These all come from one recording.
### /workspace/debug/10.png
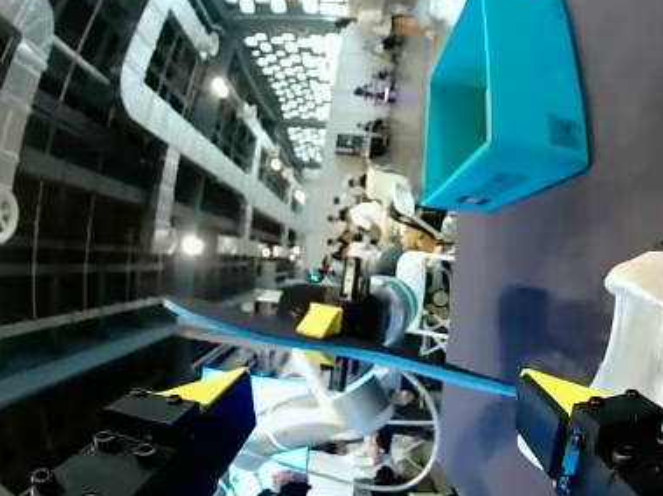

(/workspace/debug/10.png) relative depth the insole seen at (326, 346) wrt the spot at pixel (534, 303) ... -257 millimetres
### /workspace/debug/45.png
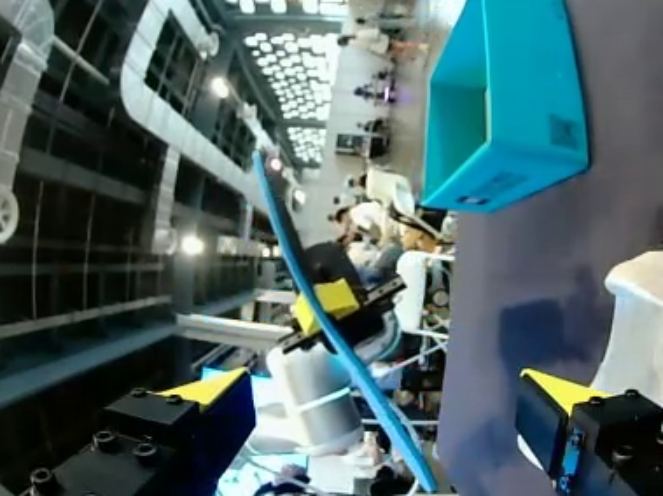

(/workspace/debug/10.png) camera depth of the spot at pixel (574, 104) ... 367 millimetres
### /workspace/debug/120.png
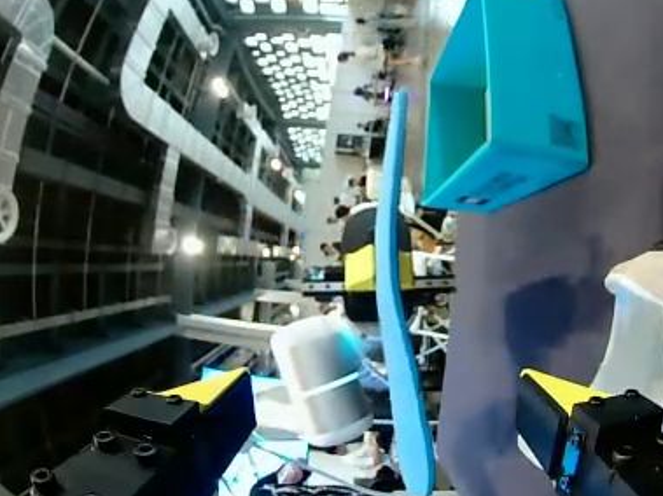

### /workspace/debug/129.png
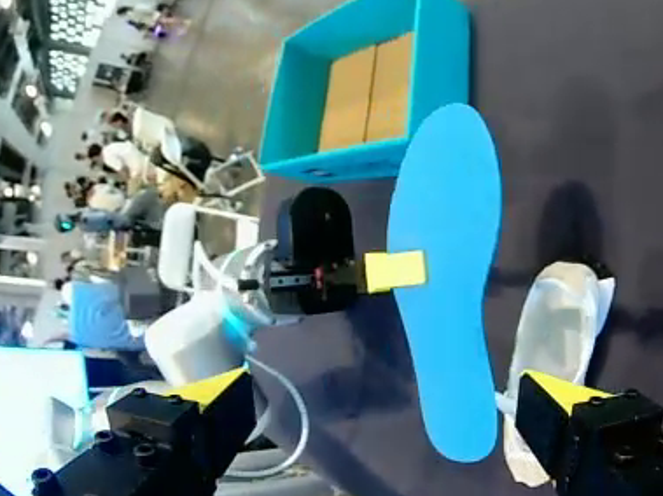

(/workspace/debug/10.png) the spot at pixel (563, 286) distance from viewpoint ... 412 millimetres
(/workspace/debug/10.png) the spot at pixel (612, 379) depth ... 199 millimetres
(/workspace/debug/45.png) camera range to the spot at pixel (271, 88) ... 7597 millimetres
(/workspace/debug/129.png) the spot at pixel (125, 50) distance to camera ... 5505 millimetres
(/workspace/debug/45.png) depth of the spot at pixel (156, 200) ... 6486 millimetres
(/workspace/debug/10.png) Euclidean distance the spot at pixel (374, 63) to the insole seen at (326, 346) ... 7769 millimetres
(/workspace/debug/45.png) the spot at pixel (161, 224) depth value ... 6638 millimetres
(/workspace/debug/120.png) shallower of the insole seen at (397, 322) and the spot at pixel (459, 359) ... the insole seen at (397, 322)
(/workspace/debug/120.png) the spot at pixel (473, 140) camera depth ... 731 millimetres
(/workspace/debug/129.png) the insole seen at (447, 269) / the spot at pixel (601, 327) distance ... 278 millimetres
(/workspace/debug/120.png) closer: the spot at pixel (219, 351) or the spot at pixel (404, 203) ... the spot at pixel (404, 203)
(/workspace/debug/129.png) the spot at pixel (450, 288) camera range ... 225 millimetres
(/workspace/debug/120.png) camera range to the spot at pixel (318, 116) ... 7752 millimetres
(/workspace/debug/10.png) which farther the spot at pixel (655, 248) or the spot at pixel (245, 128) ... the spot at pixel (245, 128)
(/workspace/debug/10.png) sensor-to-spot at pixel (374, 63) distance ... 6915 millimetres
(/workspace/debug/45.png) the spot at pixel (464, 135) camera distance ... 731 millimetres
